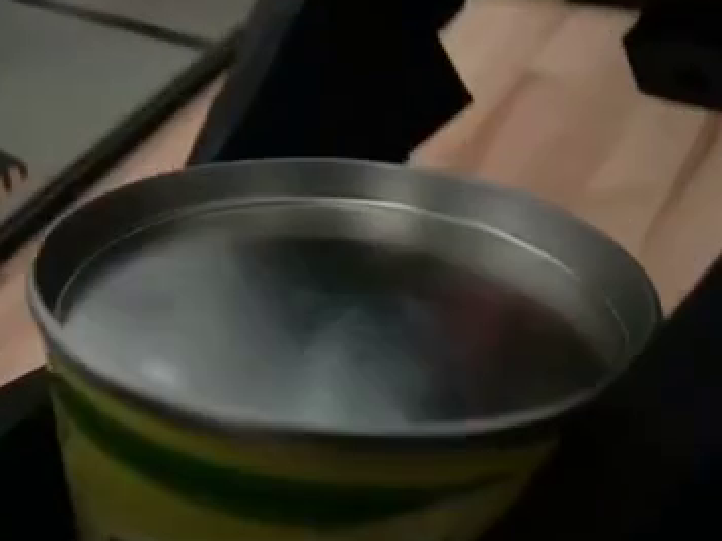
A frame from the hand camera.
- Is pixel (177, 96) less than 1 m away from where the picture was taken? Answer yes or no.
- Yes.
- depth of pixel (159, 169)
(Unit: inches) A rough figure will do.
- 21 in from the camera.
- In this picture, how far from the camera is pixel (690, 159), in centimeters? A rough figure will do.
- I'd estimate 48 cm.
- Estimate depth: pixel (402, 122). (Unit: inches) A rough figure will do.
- Somewhere near 5 in.
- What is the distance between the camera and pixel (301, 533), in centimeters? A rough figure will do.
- I'd estimate 6 cm.
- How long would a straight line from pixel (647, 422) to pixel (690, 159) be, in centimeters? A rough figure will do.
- About 47 cm, straight-line.
